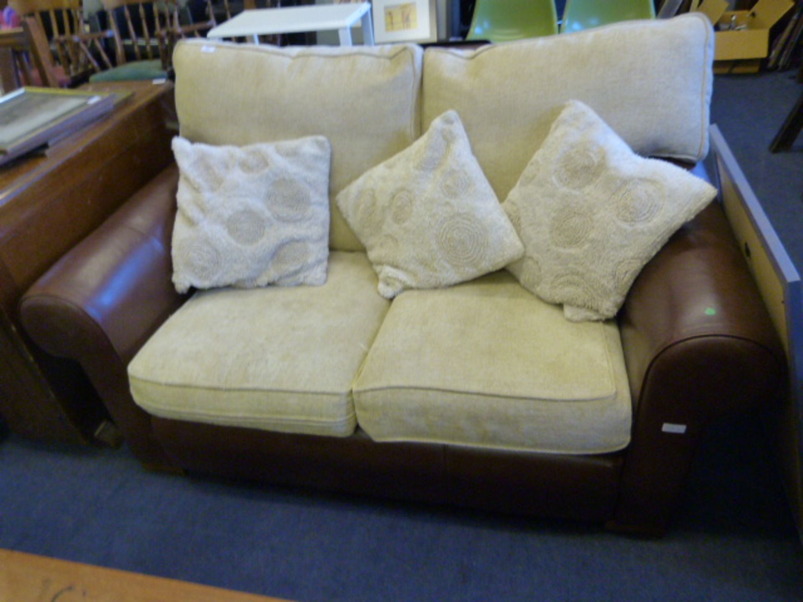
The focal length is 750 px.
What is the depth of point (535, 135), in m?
1.906
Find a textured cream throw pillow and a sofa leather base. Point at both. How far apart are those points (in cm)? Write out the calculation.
Textured cream throw pillow: at (594, 214), depth ≈ 172.3 cm
Sofa leather base: at (402, 469), depth ≈ 174.3 cm
Difference across the image ≈ 74.0 cm
Depth difference = 174.3 - 172.3 = 2.0 cm
Straight-line distance = √(difference across the image² + depth difference²) = √(74.0² + 2.0²) = 74.0 cm
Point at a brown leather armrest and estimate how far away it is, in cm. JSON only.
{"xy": [689, 360], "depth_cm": 143.7}
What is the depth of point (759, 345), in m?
1.395
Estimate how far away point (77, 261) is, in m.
1.785
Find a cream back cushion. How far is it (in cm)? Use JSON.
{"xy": [585, 71], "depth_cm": 184.8}
